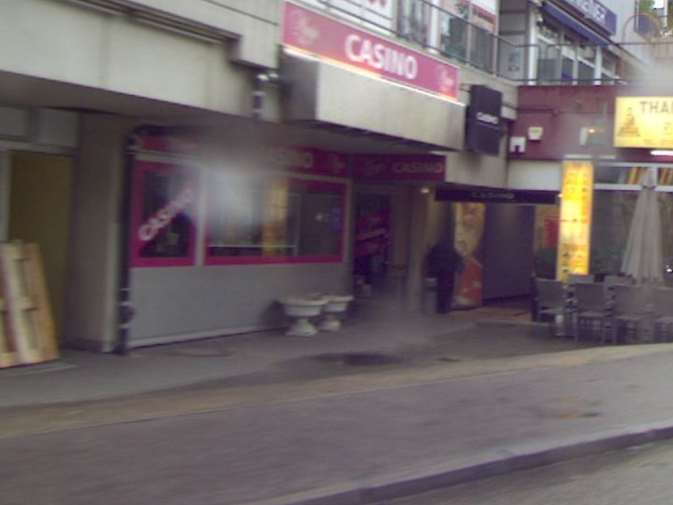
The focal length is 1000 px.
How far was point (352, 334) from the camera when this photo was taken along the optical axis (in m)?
14.4

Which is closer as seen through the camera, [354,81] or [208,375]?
[208,375]

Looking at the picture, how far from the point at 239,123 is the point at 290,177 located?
2846 millimetres

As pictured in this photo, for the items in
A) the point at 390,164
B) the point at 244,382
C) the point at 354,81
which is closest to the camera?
the point at 244,382

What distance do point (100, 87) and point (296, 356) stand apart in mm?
4434

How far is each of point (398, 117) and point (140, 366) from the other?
4310mm

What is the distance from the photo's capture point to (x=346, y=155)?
627 inches

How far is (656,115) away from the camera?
15.6 m

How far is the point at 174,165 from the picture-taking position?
12608 millimetres

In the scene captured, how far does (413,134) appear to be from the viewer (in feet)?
43.3

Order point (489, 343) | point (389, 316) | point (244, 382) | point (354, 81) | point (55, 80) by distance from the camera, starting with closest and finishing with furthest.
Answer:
point (55, 80)
point (244, 382)
point (354, 81)
point (489, 343)
point (389, 316)

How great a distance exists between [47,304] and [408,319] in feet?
23.3

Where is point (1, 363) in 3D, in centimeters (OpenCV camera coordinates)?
(-322, 103, 1050)

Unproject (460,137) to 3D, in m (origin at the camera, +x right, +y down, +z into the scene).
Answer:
(1.81, -1.61, 14.40)

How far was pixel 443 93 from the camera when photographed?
47.6 ft

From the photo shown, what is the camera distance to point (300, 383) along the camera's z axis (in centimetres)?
1058

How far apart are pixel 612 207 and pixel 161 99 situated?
10605 millimetres

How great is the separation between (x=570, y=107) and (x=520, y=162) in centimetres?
129

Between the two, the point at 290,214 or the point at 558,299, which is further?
the point at 290,214

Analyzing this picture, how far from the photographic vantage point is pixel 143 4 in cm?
935

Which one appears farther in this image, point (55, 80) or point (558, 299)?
point (558, 299)

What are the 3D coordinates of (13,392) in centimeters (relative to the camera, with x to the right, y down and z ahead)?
(-284, 119, 963)

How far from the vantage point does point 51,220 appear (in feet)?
40.3
